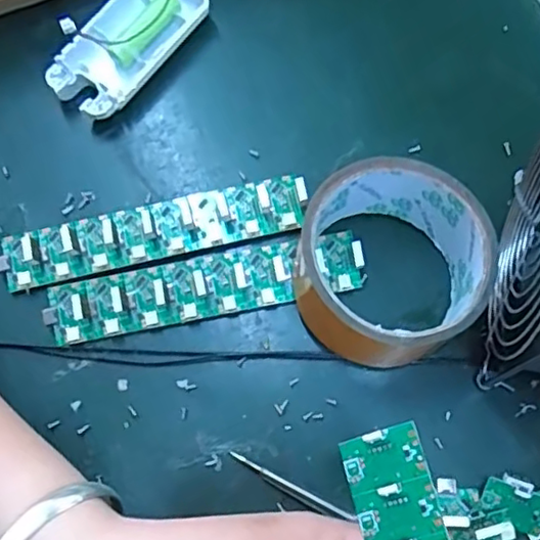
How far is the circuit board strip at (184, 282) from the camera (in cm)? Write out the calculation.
Opposite edges: (45, 317), (363, 255)
Real span ≈ 16.4 cm
Span in the image = sqrt((363 - 45)^2 + (317 - 255)^2) = 324 px
Focal length ≈ 640 px
Depth = focal length * real span / span in the image = 640 * 16.4 / 324 = 32.4 cm
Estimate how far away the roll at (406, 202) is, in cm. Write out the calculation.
Opposite edges: (394, 157), (394, 367)
Real span ≈ 10.1 cm
Span in the image = 367 - 157 = 210 px
Depth = focal length * real span / span in the image = 640 * 10.1 / 210 = 30.8 cm
